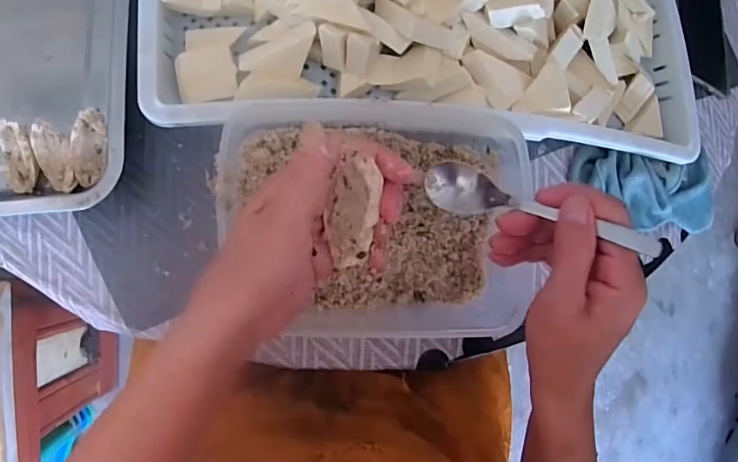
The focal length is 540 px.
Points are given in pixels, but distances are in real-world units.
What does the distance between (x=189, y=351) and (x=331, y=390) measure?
0.205 m

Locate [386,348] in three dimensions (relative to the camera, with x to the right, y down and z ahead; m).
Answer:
(0.015, 0.091, 0.418)

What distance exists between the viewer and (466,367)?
1.526ft

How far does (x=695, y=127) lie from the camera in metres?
0.420

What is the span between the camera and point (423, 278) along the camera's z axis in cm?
40.1

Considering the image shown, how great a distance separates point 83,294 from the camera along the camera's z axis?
377 mm

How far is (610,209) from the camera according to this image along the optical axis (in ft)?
0.859

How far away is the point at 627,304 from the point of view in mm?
256

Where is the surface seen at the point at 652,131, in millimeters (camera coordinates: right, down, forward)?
(267, -107, 445)

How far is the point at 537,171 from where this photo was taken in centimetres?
44.3

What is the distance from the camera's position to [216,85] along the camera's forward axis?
1.220ft

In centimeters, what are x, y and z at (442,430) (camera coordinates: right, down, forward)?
(6.6, 16.0, 42.1)

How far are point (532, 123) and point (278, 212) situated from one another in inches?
9.47

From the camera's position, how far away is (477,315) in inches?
15.61
